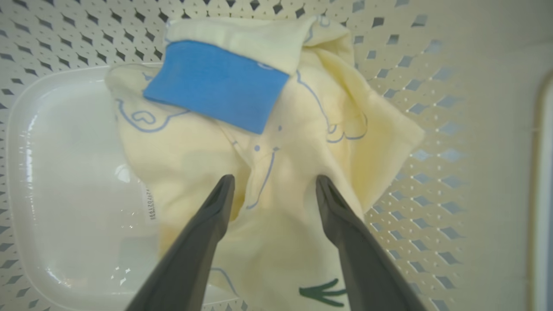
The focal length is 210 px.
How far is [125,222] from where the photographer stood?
15.5cm

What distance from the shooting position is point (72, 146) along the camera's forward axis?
0.470 ft

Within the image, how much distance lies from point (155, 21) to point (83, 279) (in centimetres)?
18.8

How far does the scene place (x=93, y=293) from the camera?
0.496ft

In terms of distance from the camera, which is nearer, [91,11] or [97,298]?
[91,11]

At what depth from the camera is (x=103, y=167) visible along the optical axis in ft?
0.490

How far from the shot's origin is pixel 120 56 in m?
0.129

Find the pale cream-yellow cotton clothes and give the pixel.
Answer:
[194,164]

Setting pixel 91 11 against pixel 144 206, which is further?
pixel 144 206

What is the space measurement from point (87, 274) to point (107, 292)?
0.067 ft

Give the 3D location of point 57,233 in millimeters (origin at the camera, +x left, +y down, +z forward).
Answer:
(159, 61, 144)

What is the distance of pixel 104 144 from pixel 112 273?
98 millimetres

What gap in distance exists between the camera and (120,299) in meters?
0.155

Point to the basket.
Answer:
(65, 39)

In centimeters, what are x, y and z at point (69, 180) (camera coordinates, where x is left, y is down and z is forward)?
(14.8, 2.3, 14.4)

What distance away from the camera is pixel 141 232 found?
0.519 feet

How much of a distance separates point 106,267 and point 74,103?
12.3 cm

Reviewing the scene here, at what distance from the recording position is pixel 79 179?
0.478ft
